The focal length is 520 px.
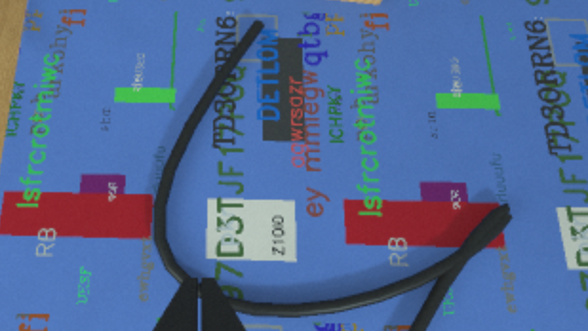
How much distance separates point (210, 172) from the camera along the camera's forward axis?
260 mm

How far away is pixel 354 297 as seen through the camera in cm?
24.2

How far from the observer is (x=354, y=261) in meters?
0.255

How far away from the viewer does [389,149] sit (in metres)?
0.280

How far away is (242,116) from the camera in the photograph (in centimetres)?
27.4

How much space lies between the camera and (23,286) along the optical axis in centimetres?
22.4

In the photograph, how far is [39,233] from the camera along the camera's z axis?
0.235 metres

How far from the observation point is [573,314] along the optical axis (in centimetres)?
26.1

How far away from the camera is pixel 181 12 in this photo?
0.293 m
